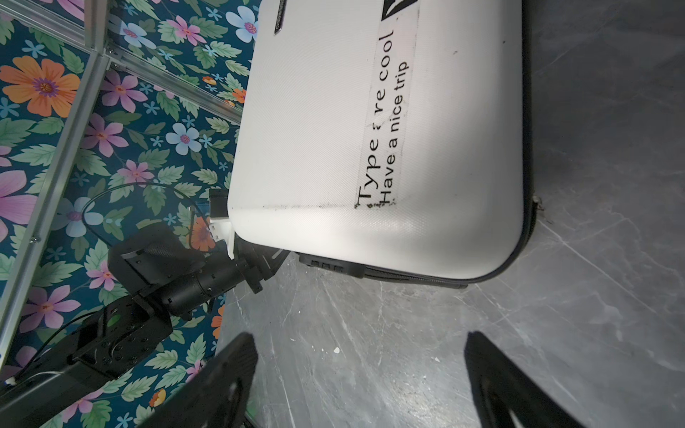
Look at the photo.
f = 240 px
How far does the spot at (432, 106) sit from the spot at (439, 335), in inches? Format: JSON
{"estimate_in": 10.8}
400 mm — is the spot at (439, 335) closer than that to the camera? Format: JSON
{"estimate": true}
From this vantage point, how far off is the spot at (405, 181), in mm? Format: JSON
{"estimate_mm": 126}
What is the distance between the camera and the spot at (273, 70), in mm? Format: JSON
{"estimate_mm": 242}
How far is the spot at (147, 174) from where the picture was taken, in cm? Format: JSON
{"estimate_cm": 66.6}
